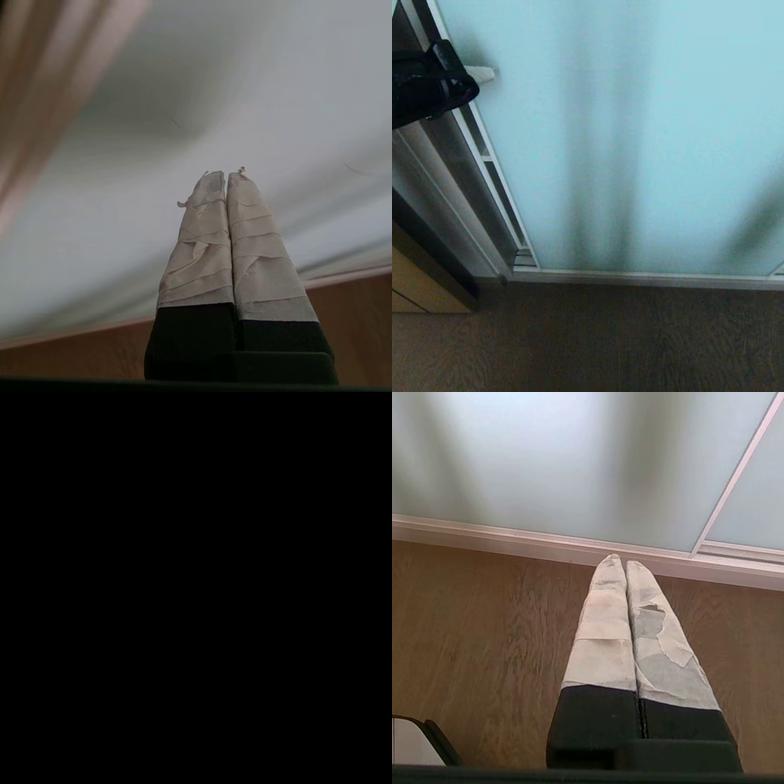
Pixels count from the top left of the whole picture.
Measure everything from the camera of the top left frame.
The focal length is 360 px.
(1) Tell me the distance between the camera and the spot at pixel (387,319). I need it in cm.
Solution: ~180.0 cm
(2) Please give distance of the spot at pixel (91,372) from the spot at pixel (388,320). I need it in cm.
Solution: ~158.4 cm
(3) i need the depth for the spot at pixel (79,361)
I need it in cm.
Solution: ~81.3 cm
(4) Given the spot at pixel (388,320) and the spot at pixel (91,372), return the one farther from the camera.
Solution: the spot at pixel (388,320)
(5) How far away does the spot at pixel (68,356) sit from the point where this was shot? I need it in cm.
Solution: ~80.1 cm
